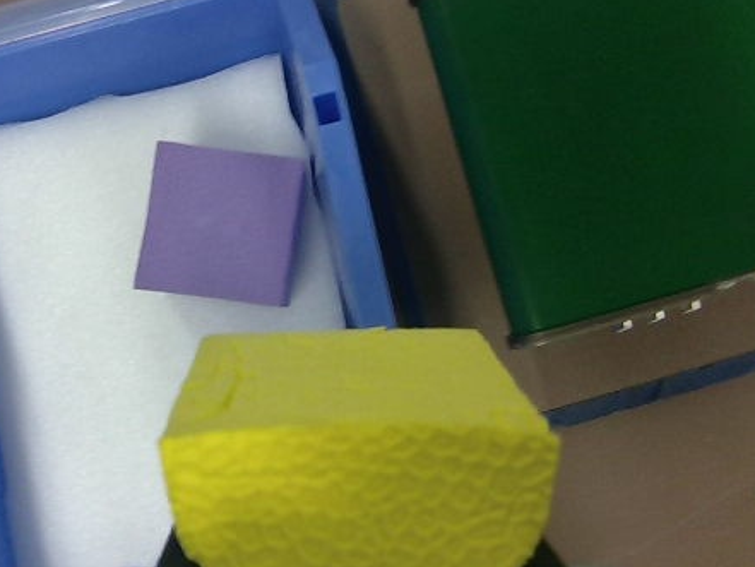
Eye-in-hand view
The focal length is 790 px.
Query: The purple block at pixel [221, 226] — how wide is it in reality? Reply in plain English.
Result: 6.0 cm
Query: Find the depth of the yellow block at pixel [358, 475]. Reply in plain English.
Result: The depth is 11.9 cm.
Query: dist the yellow block at pixel [358, 475] to the purple block at pixel [221, 226]? Reply in plain English.
Result: Approximately 20.2 cm.
